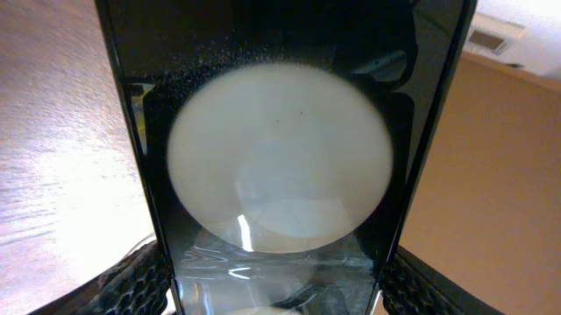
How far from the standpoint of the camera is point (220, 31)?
62mm

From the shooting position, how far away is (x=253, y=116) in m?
0.069

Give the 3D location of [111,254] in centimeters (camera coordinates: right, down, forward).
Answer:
(-18.3, 10.4, 30.5)

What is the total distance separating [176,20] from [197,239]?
0.198 ft

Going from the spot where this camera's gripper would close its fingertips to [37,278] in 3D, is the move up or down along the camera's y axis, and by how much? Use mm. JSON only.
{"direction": "down", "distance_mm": 70}

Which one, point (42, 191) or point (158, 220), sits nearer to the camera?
point (158, 220)

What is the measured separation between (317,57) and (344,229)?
0.051m

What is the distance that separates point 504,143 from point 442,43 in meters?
0.765

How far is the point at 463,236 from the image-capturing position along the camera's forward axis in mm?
701

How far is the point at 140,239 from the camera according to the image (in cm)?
33.5

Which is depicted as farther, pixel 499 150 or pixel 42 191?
pixel 499 150

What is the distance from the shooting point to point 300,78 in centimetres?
6.6

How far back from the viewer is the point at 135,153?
0.243 ft

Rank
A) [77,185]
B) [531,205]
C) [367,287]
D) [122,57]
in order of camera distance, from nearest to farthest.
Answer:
[122,57], [367,287], [77,185], [531,205]

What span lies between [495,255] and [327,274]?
0.785 meters

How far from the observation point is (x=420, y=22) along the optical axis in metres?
0.062

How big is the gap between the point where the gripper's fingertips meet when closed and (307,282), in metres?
0.013

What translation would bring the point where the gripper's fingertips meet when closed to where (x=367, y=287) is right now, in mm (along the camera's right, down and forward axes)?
(31, 12, 4)

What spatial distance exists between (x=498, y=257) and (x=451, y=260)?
0.321 feet

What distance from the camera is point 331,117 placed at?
70 millimetres

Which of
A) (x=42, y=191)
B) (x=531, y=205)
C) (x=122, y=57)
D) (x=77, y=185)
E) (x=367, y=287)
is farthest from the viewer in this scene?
(x=531, y=205)

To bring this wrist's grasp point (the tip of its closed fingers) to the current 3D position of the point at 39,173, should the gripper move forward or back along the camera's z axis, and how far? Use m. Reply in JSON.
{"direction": "forward", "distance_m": 0.102}

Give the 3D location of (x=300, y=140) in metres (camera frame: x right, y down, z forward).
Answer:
(0.005, -0.004, 0.072)

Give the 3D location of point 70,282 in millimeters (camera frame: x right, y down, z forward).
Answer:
(-206, 122, 276)

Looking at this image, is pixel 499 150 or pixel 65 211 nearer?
pixel 65 211

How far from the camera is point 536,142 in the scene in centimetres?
63.2
